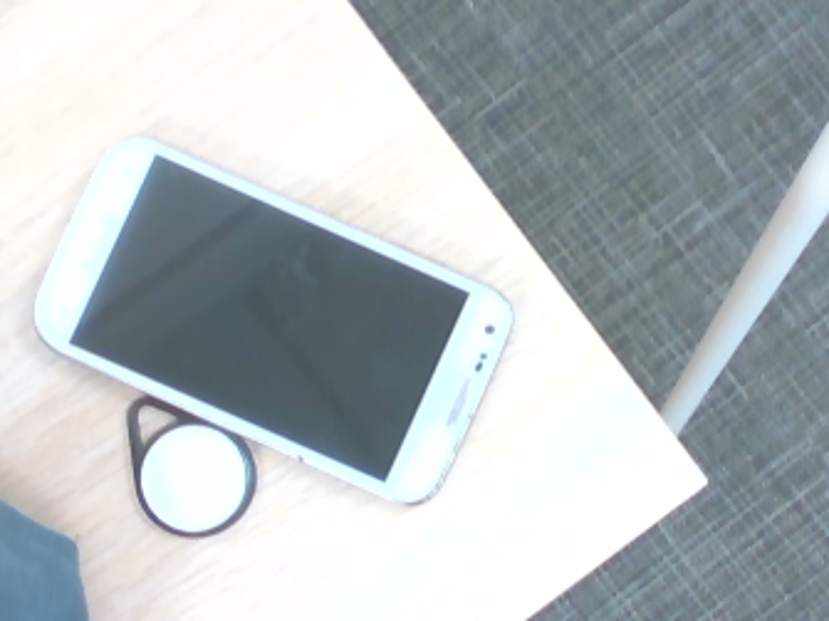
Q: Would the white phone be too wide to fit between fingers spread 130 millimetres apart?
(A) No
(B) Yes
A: A
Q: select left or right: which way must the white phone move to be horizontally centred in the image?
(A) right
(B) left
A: A
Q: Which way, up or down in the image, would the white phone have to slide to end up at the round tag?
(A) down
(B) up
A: A
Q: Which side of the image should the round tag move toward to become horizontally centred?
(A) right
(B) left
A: A
